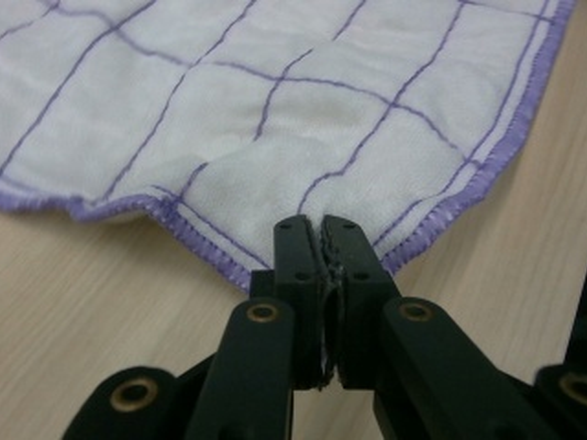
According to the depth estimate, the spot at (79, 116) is sixteen centimetres from the camera.
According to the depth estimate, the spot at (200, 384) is six centimetres from the camera.
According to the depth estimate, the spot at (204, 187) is thirteen centimetres from the camera.
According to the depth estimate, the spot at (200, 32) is eighteen centimetres from the camera.
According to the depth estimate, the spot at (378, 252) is eleven centimetres from the camera.
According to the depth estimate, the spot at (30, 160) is fifteen centimetres from the camera.
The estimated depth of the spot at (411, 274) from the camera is twelve centimetres.
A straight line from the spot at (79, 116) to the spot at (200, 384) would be thirteen centimetres long.
